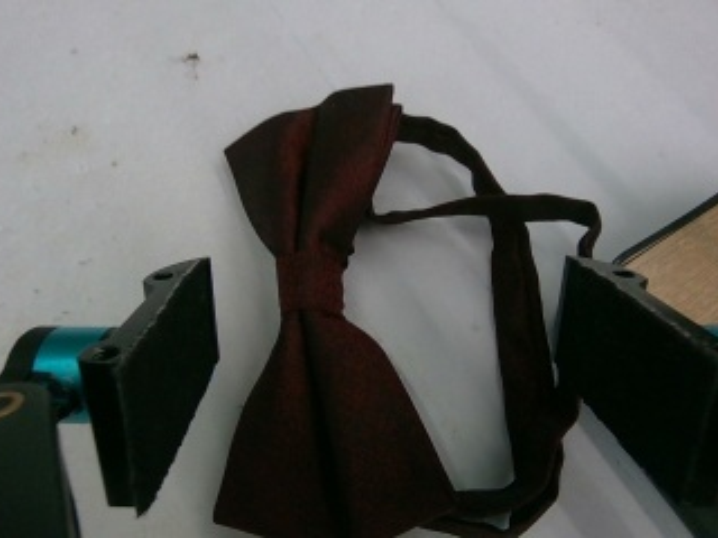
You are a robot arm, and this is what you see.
| the surface at 330,355 distance from viewpoint (m) | 0.115 |
| line length the surface at 512,402 to the surface at 407,225 (m) | 0.061 |
| the surface at 512,402 distance from lens (m) | 0.136 |
| the surface at 214,485 camera depth (m) | 0.122 |
| the surface at 59,84 depth value (m) | 0.166 |
| viewer distance to the surface at 308,162 (m) | 0.139 |
| the surface at 407,225 depth value (m) | 0.156 |
